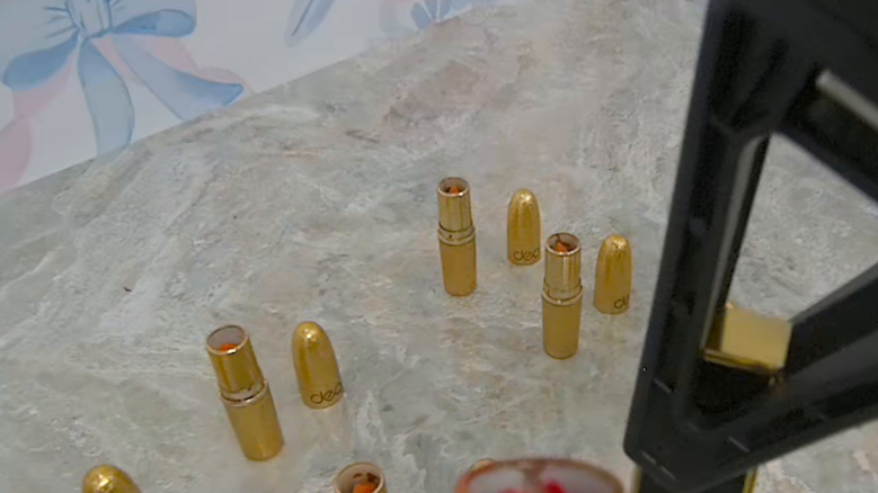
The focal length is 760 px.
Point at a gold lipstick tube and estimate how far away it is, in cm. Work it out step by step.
Position in the image: (458, 234)
Opposite edges: (453, 177), (460, 295)
Apparent size = √((460 − 453)² + (295 − 177)²) = 118 px
Actual size ≈ 6.0 cm
Distance from the camera = focal length × actual size / apparent size = 760 × 6.0 / 118 = 38.6 cm
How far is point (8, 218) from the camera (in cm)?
46.6
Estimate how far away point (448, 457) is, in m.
0.335
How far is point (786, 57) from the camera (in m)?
0.093
